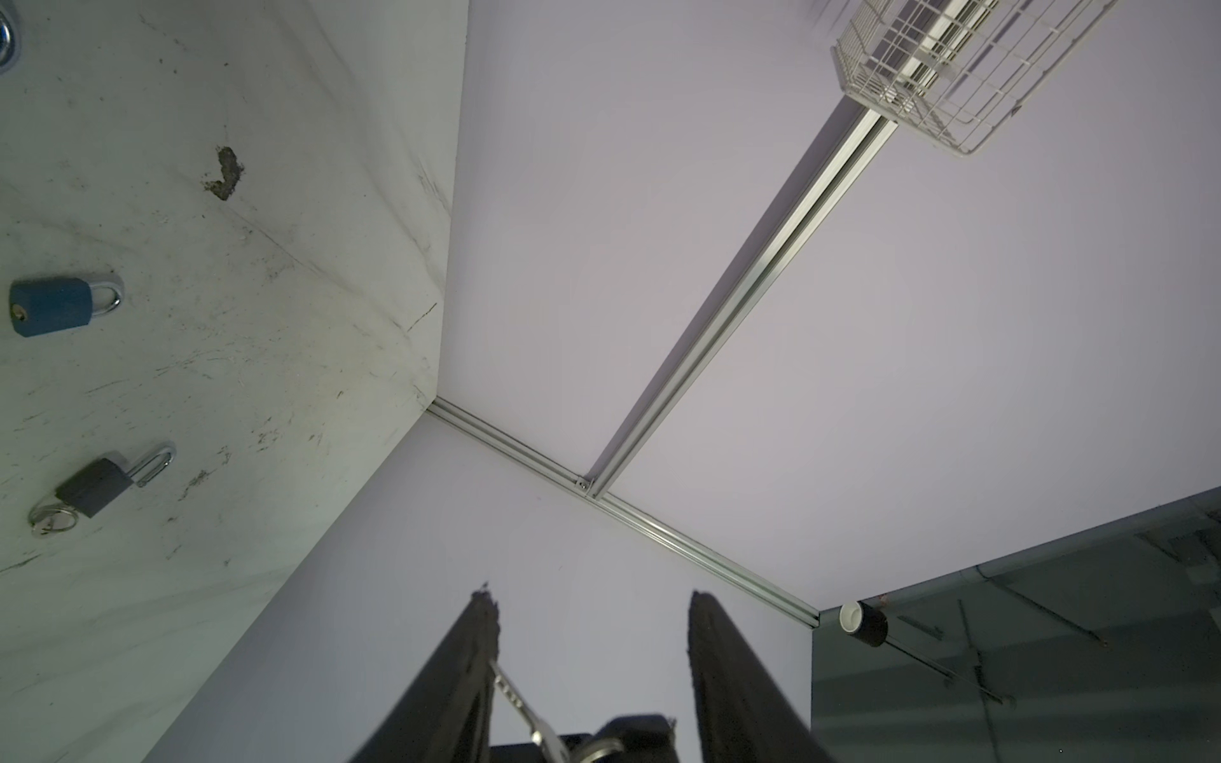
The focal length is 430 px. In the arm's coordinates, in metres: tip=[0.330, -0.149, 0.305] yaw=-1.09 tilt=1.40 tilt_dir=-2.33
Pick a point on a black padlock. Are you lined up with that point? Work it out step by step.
Black padlock: at (99, 487)
Spot straight below the gripper: left of the image
Offset right in the image ≈ -0.181 m (measured in the arm's xy plane; from this camera angle, the point appears right of the landing spot)
Offset up in the image ≈ -0.187 m
Image right, in the arm's axes = (cos(yaw), sin(yaw)) = (cos(-1.09), sin(-1.09)) = (0.462, -0.887)
Image up, in the arm's axes = (-sin(yaw), cos(yaw)) = (0.887, 0.462)
Move = offset right × image right + offset up × image up = -0.181 × (0.462, -0.887) + (-0.187) × (0.887, 0.462) = (-0.249, 0.074) m
Target = tip + move = (0.330, -0.149) + (-0.249, 0.074) = (0.081, -0.075) m
Distance to move = √((-0.249)² + 0.074²) = 0.260 m
Lined up (within 0.02 m)? 0.260 ≥ 0.02, so no
